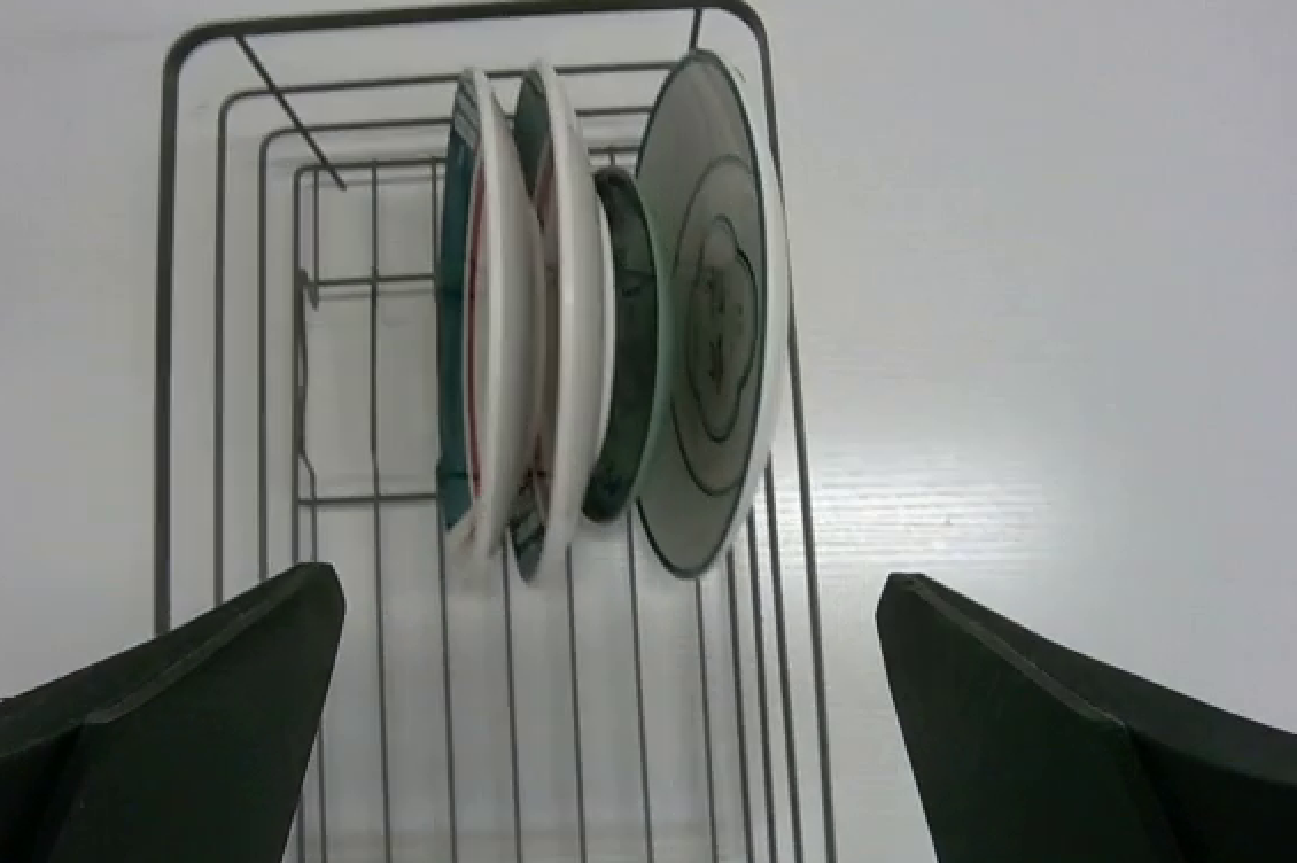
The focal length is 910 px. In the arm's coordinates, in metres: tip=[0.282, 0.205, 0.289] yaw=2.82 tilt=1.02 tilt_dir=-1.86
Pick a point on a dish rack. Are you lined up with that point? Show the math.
Dish rack: at (568, 783)
Where the gripper would land if it went straight down: (642, 605)
Error right in the picture ≈ -0.036 m
Error up in the picture ≈ -0.084 m
Picture right, in the arm's axes = (cos(yaw), sin(yaw)) = (cos(2.82), sin(2.82)) = (-0.949, 0.316)
Picture up, in the arm's axes = (-sin(yaw), cos(yaw)) = (-0.316, -0.949)
Move = error right × picture right + error up × picture up = -0.036 × (-0.949, 0.316) + (-0.084) × (-0.316, -0.949) = (0.061, 0.068) m
Target = tip + move = (0.282, 0.205) + (0.061, 0.068) = (0.343, 0.273) m
Distance to move = √(0.061² + 0.068²) = 0.091 m
Lined up (within 0.02 m)? 0.091 ≥ 0.02, so no
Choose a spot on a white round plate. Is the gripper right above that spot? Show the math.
White round plate: at (705, 168)
Where the gripper would land if it went straight down: (642, 605)
Error right in the picture ≈ 0.028 m
Error up in the picture ≈ 0.156 m
Picture right, in the arm's axes = (cos(yaw), sin(yaw)) = (cos(2.82), sin(2.82)) = (-0.949, 0.316)
Picture up, in the arm's axes = (-sin(yaw), cos(yaw)) = (-0.316, -0.949)
Move = error right × picture right + error up × picture up = 0.028 × (-0.949, 0.316) + 0.156 × (-0.316, -0.949) = (-0.076, -0.139) m
Target = tip + move = (0.282, 0.205) + (-0.076, -0.139) = (0.206, 0.066) m
Distance to move = √((-0.076)² + (-0.139)²) = 0.158 m
Lined up (within 0.02 m)? 0.158 ≥ 0.02, so no
